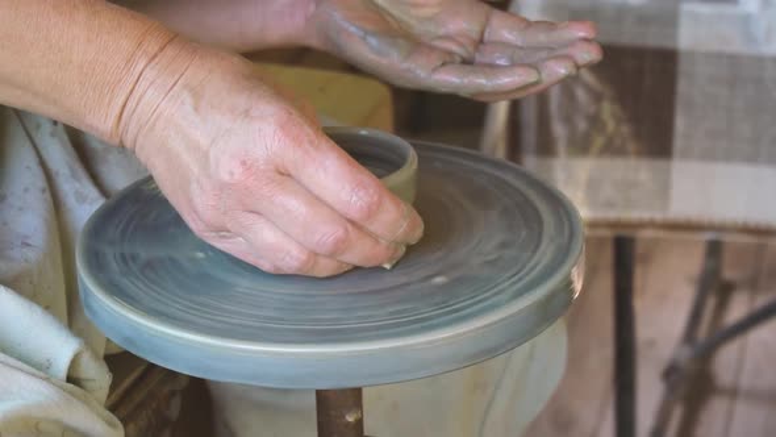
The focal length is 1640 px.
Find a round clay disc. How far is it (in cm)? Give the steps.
Pixel: (354, 312)
Endpoints: (86, 308), (579, 265)
Span in pixels = sqrt((579 - 86)^2 + (308 - 265)^2) = 495 px
Physical span ≈ 29.5 cm
Depth = focal length * physical span / span in pixels = 1640 * 29.5 / 495 = 97.7 cm
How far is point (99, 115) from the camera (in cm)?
101.8
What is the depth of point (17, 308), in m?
1.026
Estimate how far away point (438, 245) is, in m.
1.038
